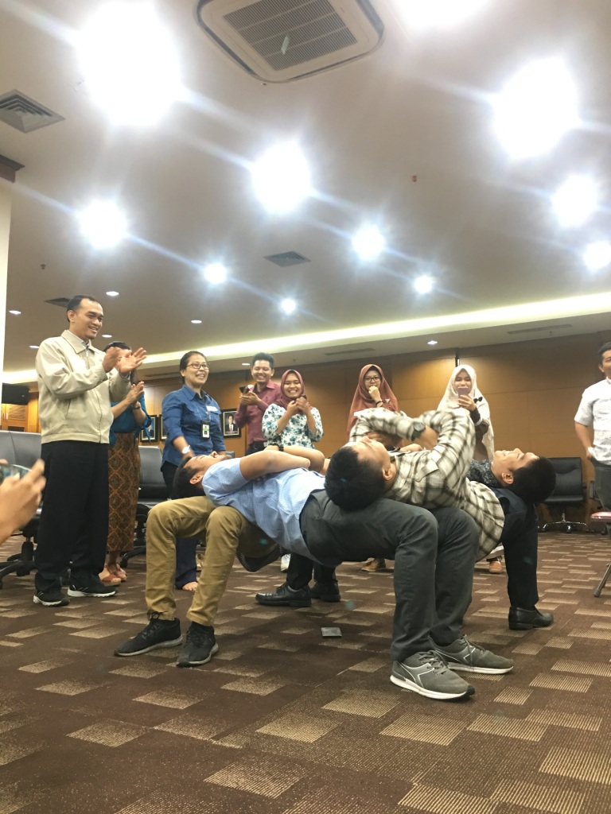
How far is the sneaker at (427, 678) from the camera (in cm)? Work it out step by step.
Edges: (393, 662), (473, 693)
True size parallel to the image plane ~ 25.3 cm
Size in the image = sqrt((473 - 393)**2 + (693 - 662)**2) = 86 px
Focal length ~ 680 px
Depth = focal length * true size / size in the image = 680 * 25.3 / 86 = 200.0 cm
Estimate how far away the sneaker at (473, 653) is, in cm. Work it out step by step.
Edges: (435, 647), (512, 668)
True size parallel to the image plane ~ 27.5 cm
Size in the image = sqrt((512 - 435)**2 + (668 - 647)**2) = 80 px
Depth = focal length * true size / size in the image = 680 * 27.5 / 80 = 233.8 cm
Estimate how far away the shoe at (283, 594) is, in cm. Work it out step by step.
Edges: (256, 595), (311, 598)
True size parallel to the image plane ~ 28.2 cm
Size in the image = sqrt((311 - 256)**2 + (598 - 595)**2) = 55 px
Depth = focal length * true size / size in the image = 680 * 28.2 / 55 = 348.7 cm
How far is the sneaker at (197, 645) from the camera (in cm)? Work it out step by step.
Edges: (193, 622), (193, 667)
True size parallel to the image plane ~ 16.6 cm
Size in the image = 667 - 622 = 45 px
Depth = focal length * true size / size in the image = 680 * 16.6 / 45 = 250.8 cm
